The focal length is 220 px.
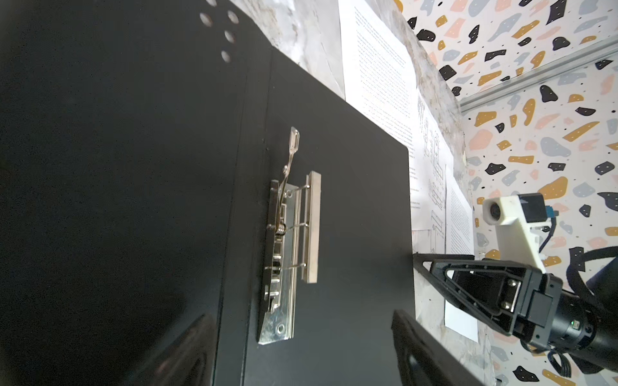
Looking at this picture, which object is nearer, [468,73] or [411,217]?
[411,217]

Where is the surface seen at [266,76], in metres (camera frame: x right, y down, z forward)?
(-0.029, -0.088, 0.160)

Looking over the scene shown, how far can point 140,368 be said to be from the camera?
9.2cm

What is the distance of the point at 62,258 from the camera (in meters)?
0.081

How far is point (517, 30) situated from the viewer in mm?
465

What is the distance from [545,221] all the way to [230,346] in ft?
1.086

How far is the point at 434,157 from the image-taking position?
415 millimetres

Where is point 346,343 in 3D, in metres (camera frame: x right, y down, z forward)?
(0.035, 0.111, 0.182)

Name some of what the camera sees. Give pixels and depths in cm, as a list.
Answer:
- clip [277, 330]: 13.8 cm

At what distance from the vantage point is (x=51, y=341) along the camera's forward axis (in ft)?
0.251

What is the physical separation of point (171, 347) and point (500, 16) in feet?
2.297

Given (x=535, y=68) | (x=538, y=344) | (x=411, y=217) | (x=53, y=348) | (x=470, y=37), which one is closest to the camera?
(x=53, y=348)

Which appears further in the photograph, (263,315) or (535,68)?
(535,68)

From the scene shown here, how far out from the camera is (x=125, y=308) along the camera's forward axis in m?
0.091

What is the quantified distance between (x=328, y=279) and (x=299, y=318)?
38mm

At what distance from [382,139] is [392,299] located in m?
0.178

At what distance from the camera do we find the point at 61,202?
82 mm

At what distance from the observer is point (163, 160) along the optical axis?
10.7 cm
